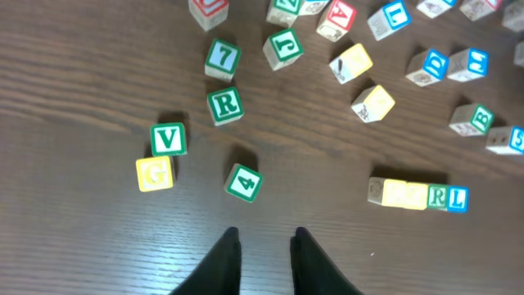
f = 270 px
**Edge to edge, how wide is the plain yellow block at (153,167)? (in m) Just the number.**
0.031

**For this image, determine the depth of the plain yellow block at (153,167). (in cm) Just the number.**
24.9

